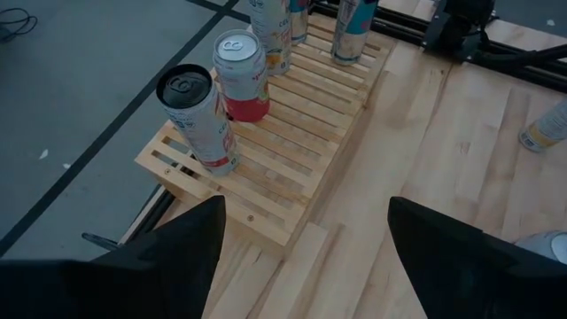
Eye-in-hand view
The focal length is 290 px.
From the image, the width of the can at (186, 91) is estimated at 52 millimetres.
